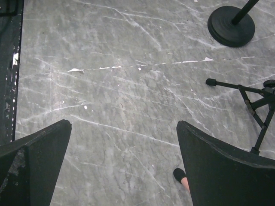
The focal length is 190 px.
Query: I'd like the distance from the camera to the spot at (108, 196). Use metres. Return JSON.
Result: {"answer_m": 0.324}
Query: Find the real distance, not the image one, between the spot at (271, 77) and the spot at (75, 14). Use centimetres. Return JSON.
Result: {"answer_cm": 48.5}
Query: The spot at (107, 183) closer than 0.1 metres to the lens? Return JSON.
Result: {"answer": false}
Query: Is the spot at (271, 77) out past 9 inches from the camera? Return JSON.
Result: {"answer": true}
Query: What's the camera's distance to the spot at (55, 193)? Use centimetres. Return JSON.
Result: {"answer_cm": 31.6}
